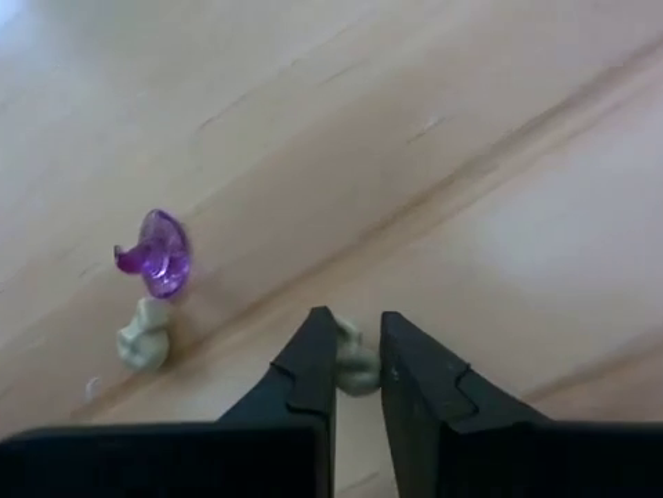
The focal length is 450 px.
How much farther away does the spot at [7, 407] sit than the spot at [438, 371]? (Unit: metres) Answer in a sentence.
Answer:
The spot at [7, 407] is 0.06 m farther back.
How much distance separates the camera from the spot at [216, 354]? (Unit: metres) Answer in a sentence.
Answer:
It's about 0.13 m away.
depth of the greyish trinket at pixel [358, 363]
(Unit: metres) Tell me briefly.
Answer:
0.12 m, roughly.
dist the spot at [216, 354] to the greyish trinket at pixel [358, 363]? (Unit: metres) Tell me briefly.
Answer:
roughly 0.04 m
